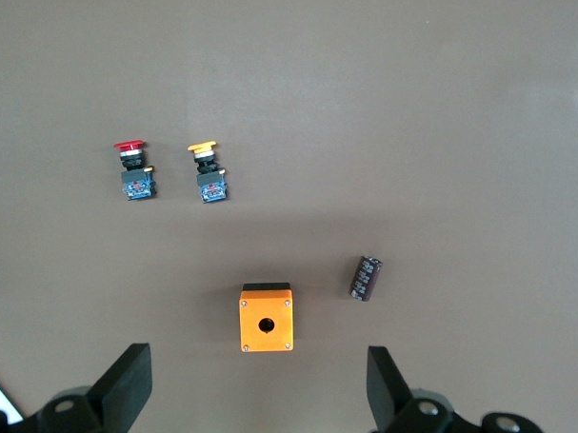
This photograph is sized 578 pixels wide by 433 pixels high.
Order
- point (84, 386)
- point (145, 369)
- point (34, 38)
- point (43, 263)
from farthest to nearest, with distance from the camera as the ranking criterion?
point (84, 386), point (43, 263), point (34, 38), point (145, 369)

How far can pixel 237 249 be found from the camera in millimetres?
543

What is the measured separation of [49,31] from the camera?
0.481 meters

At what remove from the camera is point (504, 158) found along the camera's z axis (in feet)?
1.754

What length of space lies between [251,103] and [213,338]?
356 millimetres

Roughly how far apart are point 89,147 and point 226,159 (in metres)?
0.190

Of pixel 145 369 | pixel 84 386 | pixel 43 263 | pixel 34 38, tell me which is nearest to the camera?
pixel 145 369

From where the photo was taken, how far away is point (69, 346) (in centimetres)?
56.1

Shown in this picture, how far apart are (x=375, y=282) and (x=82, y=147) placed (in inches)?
18.34

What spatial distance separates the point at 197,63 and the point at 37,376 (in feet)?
1.762

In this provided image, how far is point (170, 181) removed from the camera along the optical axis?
1.712 feet

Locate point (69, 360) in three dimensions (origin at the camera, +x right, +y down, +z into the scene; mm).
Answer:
(-342, 224, 565)

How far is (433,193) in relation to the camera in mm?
540

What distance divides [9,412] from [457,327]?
0.720 meters

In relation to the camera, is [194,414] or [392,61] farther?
[194,414]

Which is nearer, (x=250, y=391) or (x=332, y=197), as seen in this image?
(x=332, y=197)

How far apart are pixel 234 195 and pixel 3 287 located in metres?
0.374

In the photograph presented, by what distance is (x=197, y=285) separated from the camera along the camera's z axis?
55.1 centimetres

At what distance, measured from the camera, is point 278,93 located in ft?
1.661

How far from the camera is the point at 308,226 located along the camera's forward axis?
542 millimetres

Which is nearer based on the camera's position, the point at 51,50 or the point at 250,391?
the point at 51,50

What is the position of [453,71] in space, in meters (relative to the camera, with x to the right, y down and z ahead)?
(0.228, -0.200, 0.510)

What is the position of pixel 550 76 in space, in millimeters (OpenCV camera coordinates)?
(367, -196, 517)
